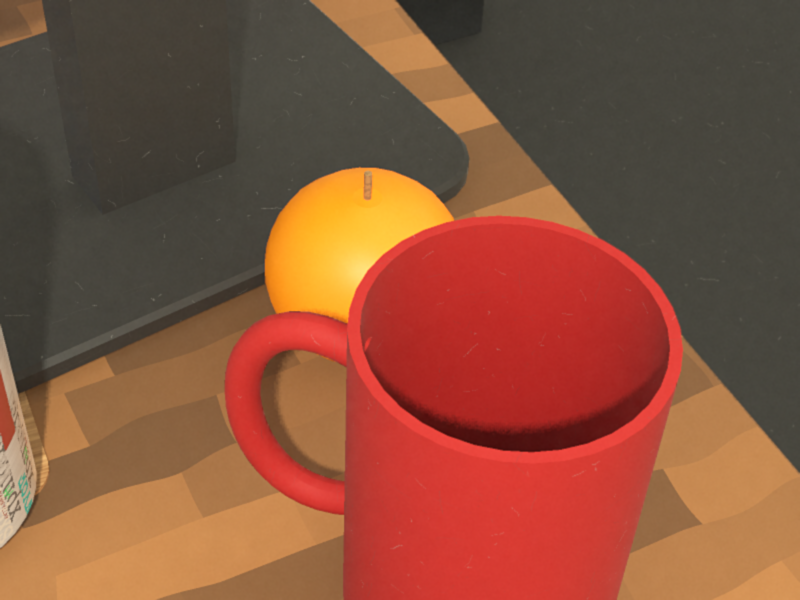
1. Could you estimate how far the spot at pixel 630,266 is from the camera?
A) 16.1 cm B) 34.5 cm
B)
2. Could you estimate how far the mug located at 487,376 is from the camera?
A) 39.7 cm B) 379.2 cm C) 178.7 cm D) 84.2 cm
A)
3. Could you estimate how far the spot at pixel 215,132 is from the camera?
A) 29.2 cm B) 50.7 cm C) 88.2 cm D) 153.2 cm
B)
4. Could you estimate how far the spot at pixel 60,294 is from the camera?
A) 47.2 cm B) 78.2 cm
A)
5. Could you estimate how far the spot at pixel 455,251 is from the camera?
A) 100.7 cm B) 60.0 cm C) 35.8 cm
C)
